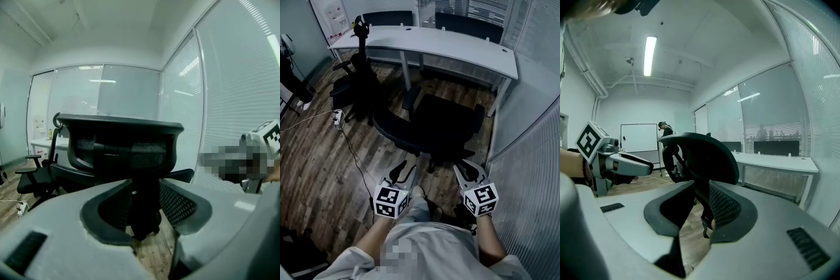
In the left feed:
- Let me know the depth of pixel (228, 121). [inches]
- 17.4 in
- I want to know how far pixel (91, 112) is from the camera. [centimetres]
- 164.5 cm
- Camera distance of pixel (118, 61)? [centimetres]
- 150.8 cm
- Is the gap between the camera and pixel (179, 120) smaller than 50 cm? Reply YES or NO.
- NO
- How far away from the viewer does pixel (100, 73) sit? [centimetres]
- 152.1 cm
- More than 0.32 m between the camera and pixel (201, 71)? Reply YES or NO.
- YES
